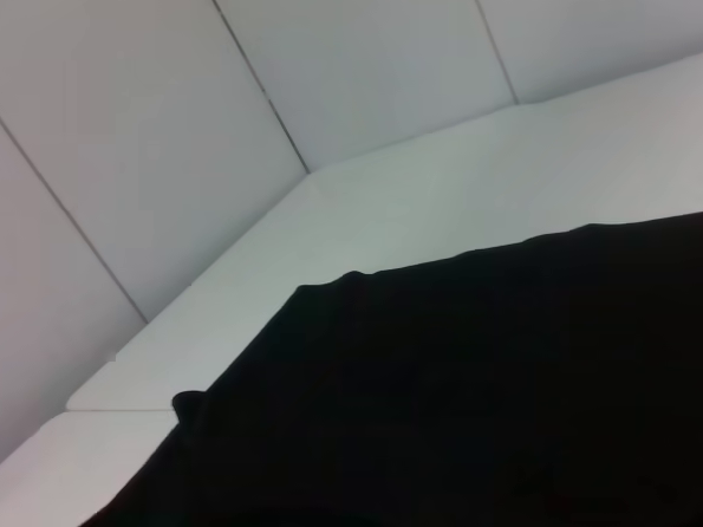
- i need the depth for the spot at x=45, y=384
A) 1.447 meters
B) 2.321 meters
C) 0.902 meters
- C) 0.902 meters
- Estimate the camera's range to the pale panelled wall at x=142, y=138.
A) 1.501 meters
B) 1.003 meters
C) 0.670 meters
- B) 1.003 meters
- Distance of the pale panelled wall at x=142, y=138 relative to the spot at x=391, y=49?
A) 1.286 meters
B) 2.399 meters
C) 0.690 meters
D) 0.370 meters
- D) 0.370 meters
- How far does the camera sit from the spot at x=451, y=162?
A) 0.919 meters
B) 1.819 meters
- A) 0.919 meters
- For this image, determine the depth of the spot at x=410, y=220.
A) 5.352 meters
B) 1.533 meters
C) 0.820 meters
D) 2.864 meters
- C) 0.820 meters
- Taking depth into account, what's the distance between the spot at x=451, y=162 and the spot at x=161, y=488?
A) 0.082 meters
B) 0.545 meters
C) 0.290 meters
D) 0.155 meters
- B) 0.545 meters
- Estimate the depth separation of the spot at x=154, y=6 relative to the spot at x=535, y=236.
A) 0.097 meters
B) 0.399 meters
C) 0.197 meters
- B) 0.399 meters
